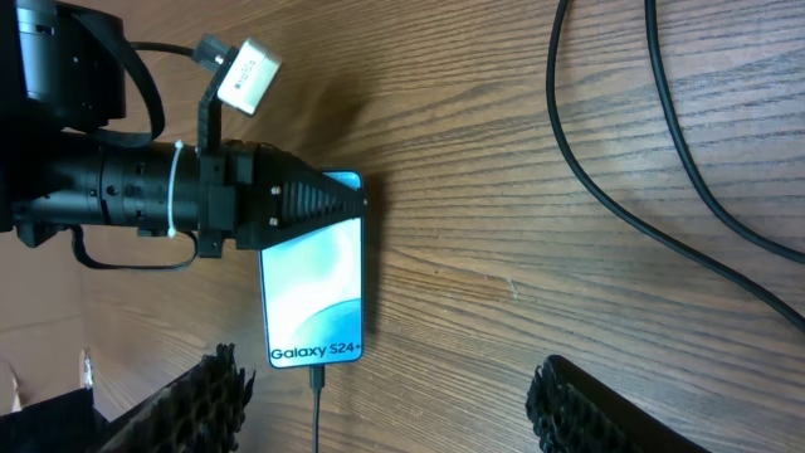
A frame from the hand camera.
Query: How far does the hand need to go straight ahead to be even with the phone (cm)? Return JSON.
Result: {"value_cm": 18.8}
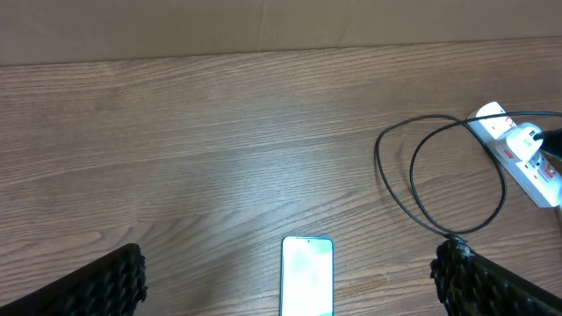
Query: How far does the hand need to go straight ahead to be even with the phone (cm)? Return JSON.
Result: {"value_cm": 23.5}
